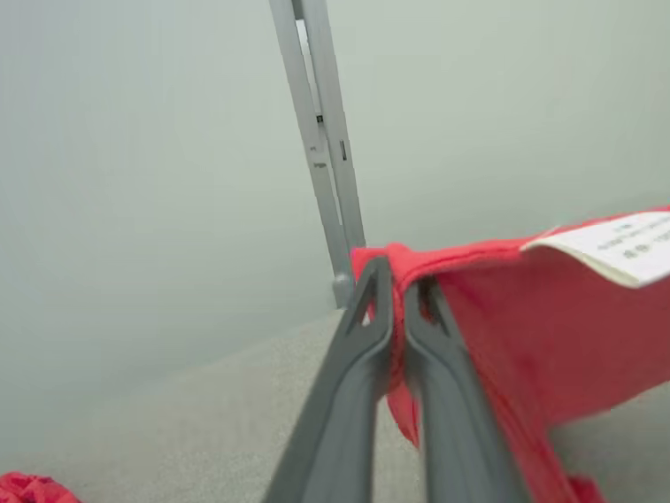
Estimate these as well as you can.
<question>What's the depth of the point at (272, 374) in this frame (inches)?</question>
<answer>Its depth is about 19 inches.</answer>
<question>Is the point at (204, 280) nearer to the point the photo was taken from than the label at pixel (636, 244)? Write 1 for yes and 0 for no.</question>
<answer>0</answer>
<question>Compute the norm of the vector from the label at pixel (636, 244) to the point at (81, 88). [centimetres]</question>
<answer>It comes to 69 centimetres.</answer>
